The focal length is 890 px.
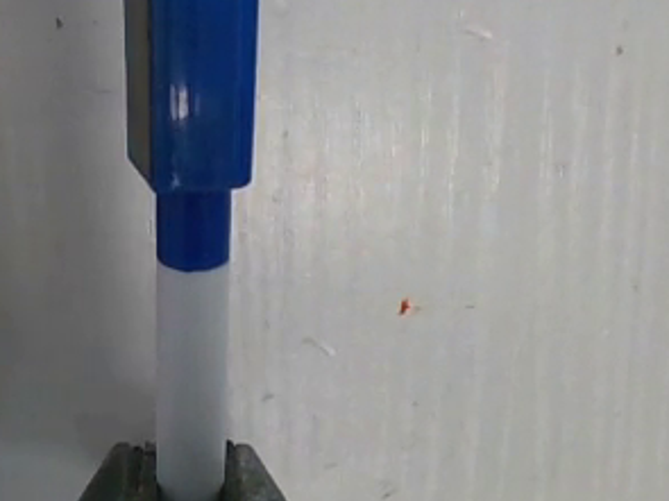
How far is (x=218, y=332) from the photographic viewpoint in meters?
0.11

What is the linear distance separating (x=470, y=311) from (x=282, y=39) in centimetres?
5.6

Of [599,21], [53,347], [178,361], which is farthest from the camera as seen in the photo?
[599,21]

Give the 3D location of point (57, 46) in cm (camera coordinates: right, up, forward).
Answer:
(-4.0, 2.9, 12.7)

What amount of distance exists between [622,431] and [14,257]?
11.6 centimetres

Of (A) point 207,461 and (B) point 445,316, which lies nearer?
(A) point 207,461

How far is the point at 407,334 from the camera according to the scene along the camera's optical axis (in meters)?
0.15

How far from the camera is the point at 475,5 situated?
0.15m

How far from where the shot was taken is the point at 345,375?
0.500ft

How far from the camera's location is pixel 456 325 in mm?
157

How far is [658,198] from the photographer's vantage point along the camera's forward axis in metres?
0.17

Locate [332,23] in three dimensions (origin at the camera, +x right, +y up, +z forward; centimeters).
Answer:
(-0.1, 3.4, 14.0)

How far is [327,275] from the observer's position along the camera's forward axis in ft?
0.48

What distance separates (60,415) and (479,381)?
73mm

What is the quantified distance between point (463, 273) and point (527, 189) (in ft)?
0.06

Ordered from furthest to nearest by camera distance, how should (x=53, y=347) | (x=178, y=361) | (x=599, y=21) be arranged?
1. (x=599, y=21)
2. (x=53, y=347)
3. (x=178, y=361)

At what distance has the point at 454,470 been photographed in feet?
0.54

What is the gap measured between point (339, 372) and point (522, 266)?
0.04 meters

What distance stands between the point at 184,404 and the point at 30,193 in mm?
42

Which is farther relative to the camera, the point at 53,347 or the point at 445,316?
the point at 445,316

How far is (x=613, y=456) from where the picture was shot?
174 mm

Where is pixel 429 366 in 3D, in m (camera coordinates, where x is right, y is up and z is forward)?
(0.016, -0.020, 0.157)

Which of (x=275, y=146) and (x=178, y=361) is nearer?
(x=178, y=361)
